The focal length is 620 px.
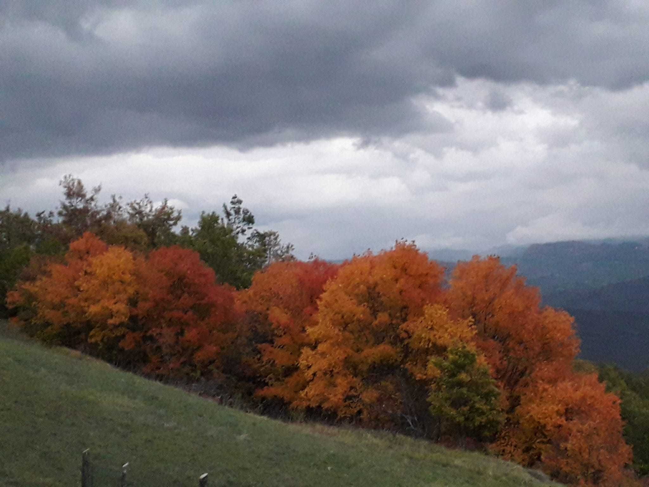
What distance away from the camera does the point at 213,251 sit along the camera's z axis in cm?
7556

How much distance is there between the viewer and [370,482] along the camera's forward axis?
21.0 m

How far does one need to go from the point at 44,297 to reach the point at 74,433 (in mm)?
34441

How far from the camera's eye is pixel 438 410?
3703 cm

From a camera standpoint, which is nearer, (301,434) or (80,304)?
(301,434)

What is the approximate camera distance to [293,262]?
59.2 m

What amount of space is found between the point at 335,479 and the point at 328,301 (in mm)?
22428

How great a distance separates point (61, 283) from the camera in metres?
50.0

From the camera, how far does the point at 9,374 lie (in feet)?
83.5

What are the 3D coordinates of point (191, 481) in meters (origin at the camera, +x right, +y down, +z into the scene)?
(-3.65, 6.53, 17.14)

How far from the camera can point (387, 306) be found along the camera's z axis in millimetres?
41375

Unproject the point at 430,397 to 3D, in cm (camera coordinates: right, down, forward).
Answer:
(635, 923, 3741)

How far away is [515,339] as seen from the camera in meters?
42.3

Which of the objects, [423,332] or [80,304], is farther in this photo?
[80,304]

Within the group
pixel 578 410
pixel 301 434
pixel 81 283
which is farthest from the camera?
pixel 81 283

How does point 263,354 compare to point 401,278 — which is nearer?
point 401,278

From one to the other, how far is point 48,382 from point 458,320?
25.2 m

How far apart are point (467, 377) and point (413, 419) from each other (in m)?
7.00

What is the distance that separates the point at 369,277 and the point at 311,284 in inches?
414

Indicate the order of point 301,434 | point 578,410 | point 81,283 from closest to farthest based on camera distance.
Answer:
point 301,434 < point 578,410 < point 81,283

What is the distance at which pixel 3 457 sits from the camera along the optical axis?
15844mm

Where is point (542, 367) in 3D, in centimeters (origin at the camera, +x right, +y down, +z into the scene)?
(1442, 821, 4134)

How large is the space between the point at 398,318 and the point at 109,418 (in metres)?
22.8
